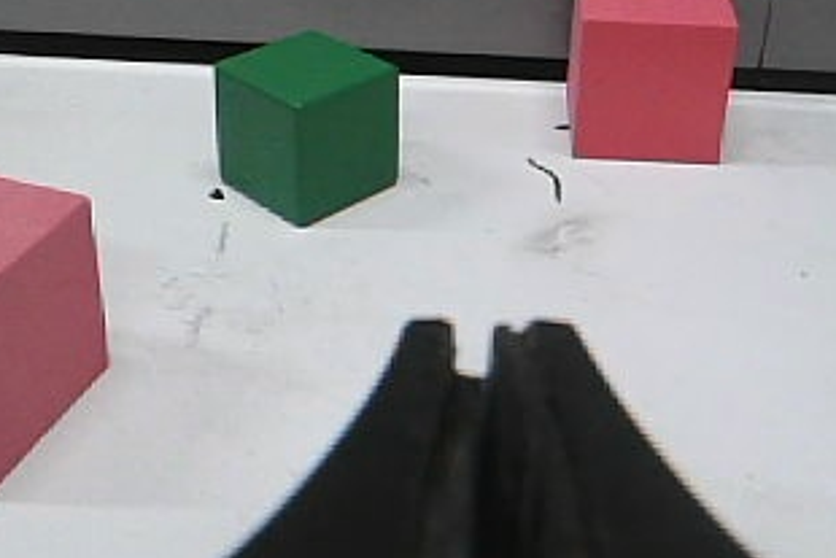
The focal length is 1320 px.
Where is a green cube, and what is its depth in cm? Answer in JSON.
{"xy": [306, 106], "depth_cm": 44.5}
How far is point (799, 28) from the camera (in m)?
0.572
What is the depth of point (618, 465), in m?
0.092
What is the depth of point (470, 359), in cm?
40.6
